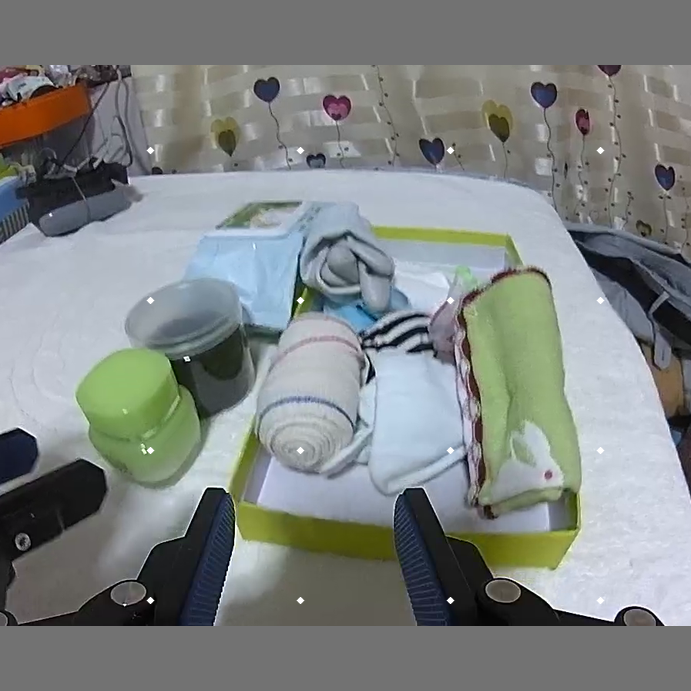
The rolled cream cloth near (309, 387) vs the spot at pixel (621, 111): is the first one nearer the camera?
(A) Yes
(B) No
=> A
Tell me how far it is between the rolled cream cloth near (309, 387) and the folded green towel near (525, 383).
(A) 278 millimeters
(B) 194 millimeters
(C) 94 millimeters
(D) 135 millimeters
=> C
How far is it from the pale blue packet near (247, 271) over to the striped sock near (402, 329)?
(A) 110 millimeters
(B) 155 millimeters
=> A
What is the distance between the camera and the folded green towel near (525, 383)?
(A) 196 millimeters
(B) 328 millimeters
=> A
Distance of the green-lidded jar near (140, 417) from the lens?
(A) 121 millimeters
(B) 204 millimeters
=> B
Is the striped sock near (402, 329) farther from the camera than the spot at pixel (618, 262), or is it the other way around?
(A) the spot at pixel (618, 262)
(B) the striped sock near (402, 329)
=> A
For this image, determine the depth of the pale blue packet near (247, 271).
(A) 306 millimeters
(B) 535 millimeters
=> A
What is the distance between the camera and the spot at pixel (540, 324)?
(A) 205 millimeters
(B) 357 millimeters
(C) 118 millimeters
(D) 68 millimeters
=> A
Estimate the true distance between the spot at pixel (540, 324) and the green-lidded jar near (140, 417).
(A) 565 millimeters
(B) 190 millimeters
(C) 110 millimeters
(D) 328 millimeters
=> B
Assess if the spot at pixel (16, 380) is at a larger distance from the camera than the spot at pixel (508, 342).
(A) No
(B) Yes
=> B
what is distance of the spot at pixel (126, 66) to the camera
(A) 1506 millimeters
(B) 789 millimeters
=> B
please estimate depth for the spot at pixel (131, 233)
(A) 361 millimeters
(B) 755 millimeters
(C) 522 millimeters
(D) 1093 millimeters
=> C
